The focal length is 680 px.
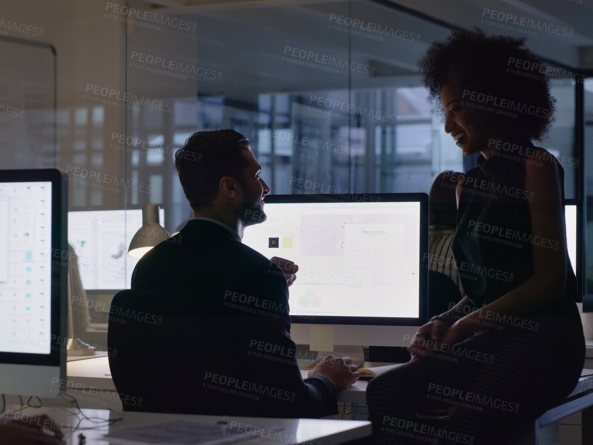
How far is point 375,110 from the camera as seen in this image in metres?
6.05

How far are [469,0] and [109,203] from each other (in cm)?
330

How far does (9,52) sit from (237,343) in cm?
327

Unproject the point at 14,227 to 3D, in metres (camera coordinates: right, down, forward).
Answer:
(-0.52, 0.01, 1.26)

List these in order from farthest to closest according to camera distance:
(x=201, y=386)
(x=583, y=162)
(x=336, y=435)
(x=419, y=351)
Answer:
(x=583, y=162) → (x=419, y=351) → (x=201, y=386) → (x=336, y=435)

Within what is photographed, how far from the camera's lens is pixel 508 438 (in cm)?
154

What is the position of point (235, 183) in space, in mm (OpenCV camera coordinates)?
(-159, -102, 1784)

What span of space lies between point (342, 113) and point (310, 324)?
11.2ft

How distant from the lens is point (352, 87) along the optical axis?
5.52 meters

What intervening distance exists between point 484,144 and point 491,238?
0.29m

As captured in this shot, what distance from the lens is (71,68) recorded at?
4.13m

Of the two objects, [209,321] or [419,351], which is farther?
[419,351]

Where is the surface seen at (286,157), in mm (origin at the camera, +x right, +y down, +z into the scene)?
(-79, -517, 5380)

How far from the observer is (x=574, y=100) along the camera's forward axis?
6853 mm

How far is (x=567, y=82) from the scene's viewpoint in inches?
272

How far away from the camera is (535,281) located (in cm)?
159

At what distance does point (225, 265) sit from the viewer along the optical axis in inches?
59.3

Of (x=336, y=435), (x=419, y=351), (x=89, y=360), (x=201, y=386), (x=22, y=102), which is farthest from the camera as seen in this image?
(x=22, y=102)

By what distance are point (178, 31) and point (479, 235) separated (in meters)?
3.29

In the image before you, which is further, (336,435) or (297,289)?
(297,289)

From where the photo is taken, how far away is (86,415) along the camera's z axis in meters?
1.25

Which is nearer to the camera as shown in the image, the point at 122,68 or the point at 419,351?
the point at 419,351

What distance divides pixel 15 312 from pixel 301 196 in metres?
1.02
